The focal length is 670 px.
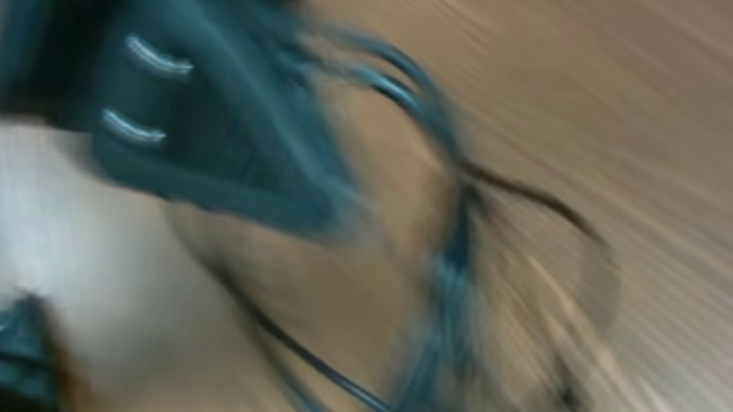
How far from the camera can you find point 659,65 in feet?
1.743

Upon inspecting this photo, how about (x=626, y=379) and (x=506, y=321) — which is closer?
(x=626, y=379)

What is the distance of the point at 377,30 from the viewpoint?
2.181ft

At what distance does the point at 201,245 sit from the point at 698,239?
389 mm

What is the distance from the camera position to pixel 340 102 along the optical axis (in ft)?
2.057

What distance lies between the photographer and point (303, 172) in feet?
0.546

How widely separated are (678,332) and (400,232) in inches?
8.16

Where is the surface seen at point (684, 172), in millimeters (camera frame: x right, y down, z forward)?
(220, -22, 473)

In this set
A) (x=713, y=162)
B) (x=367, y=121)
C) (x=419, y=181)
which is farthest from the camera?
(x=367, y=121)

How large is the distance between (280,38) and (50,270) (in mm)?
537

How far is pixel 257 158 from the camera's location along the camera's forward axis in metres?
0.173

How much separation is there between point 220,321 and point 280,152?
391 mm

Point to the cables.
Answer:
(452, 243)

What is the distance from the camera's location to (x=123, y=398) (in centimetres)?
52.3

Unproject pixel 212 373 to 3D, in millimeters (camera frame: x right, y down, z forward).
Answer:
(-119, 130, 508)

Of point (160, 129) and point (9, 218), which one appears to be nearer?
point (160, 129)

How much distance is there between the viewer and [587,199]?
19.16 inches

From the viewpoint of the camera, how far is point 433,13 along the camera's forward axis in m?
0.651
